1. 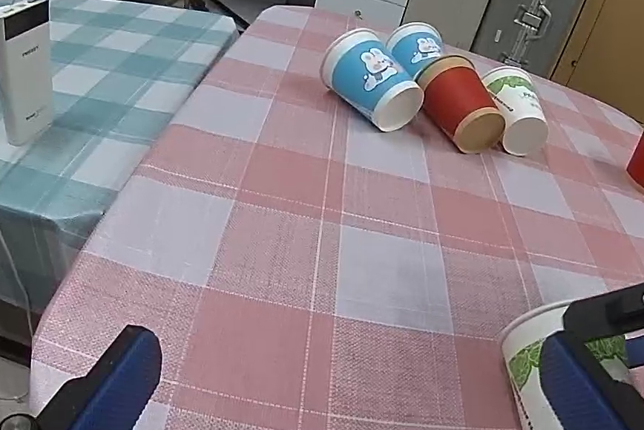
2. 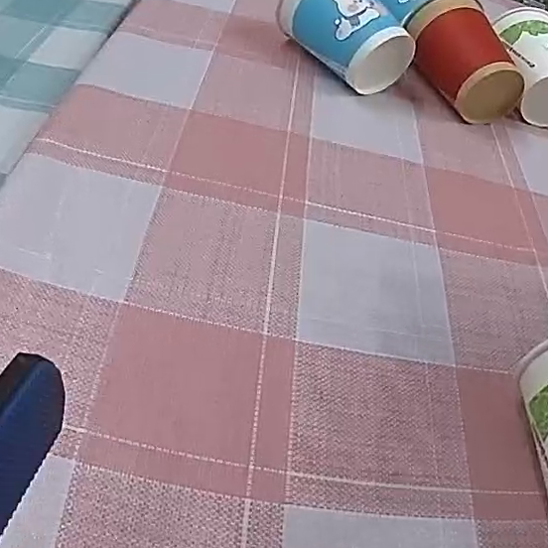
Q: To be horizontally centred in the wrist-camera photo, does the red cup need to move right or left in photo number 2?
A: left
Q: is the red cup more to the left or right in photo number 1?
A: right
